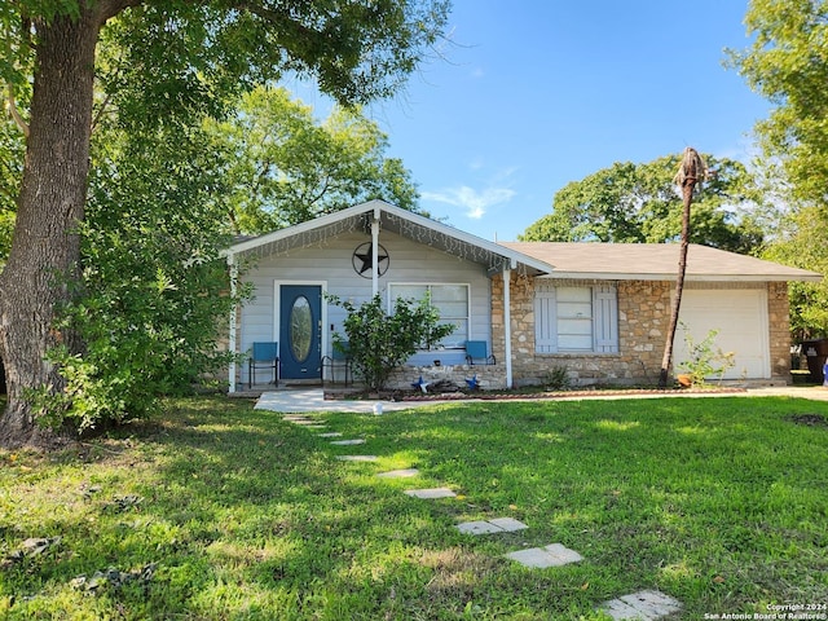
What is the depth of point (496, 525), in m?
2.697
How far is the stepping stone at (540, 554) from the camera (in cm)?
232.4
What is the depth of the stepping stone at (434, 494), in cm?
328.7
